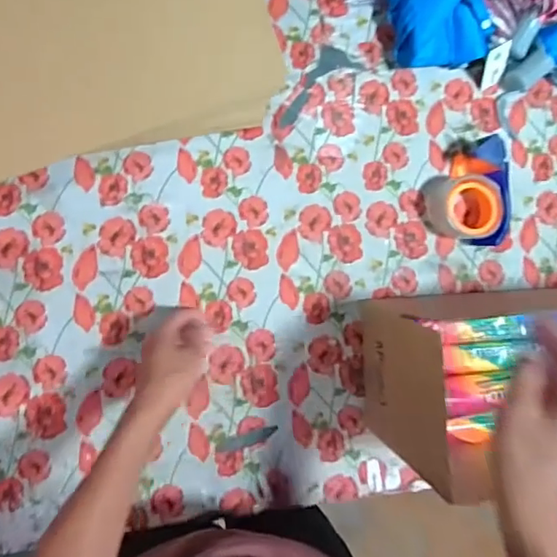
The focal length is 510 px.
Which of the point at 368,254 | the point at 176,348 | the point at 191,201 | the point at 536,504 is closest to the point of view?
the point at 536,504

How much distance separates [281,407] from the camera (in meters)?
0.71

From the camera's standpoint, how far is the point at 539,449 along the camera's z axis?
0.45 metres

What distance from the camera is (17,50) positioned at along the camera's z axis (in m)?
0.51

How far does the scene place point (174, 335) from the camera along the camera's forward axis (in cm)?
58.4

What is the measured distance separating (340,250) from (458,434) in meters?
0.24

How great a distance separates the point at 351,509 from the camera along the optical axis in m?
1.72

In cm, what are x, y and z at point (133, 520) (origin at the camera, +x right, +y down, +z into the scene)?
(-17.9, 27.6, 67.3)

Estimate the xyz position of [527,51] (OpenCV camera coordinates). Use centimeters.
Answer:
(35.6, -33.0, 72.2)

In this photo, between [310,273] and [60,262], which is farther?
[310,273]

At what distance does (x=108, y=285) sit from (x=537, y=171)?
25.00 inches

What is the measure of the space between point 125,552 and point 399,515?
1.13 m

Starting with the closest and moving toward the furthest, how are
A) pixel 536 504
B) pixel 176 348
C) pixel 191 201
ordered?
pixel 536 504 → pixel 176 348 → pixel 191 201

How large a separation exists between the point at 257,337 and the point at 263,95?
31.2 centimetres

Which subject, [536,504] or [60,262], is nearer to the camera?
[536,504]

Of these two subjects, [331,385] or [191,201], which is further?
[331,385]

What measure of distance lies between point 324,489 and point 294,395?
12.1cm

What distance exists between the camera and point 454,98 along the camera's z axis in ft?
2.44

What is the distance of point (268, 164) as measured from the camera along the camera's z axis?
0.68 metres

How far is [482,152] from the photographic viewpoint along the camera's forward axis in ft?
2.29

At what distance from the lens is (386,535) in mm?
1690

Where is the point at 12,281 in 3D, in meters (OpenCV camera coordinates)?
(-0.328, 0.000, 0.612)

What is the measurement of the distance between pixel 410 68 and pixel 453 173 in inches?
6.43
